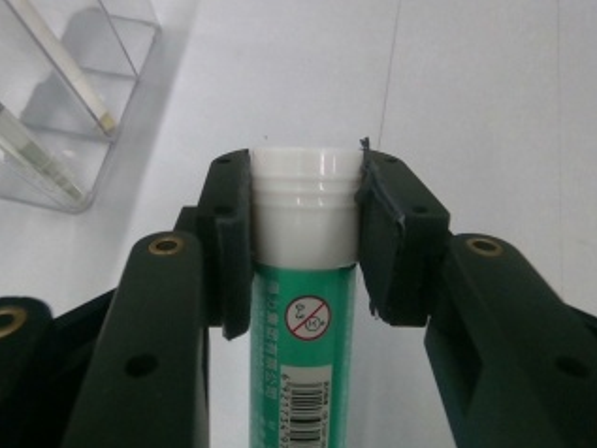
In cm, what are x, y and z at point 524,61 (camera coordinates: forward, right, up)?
(23.6, 12.6, 9.1)

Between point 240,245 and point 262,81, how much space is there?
0.170 m

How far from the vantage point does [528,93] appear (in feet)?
0.750

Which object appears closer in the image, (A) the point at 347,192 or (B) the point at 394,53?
(A) the point at 347,192

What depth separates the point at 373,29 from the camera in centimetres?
24.1

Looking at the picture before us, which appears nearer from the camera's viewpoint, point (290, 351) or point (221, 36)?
point (290, 351)

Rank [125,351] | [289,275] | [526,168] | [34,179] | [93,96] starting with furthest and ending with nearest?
[526,168] → [93,96] → [34,179] → [289,275] → [125,351]

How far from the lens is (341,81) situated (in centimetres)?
22.9

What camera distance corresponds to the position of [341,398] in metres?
0.105

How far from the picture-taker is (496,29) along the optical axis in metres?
0.243

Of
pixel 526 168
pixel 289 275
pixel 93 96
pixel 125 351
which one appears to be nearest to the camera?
pixel 125 351

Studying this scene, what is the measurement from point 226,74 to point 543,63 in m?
0.178

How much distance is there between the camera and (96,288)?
188 millimetres

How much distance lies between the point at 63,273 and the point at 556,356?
0.200 m

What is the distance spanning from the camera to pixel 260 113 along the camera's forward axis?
0.221 meters

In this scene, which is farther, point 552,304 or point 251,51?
point 251,51

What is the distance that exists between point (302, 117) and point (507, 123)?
10.8 cm

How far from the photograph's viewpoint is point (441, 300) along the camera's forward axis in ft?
0.268

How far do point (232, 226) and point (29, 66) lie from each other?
0.400ft

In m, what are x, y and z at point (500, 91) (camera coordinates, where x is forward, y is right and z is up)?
(0.229, 0.109, 0.072)

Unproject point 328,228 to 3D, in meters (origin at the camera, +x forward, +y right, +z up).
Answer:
(0.098, 0.007, -0.001)

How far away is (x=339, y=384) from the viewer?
0.105m
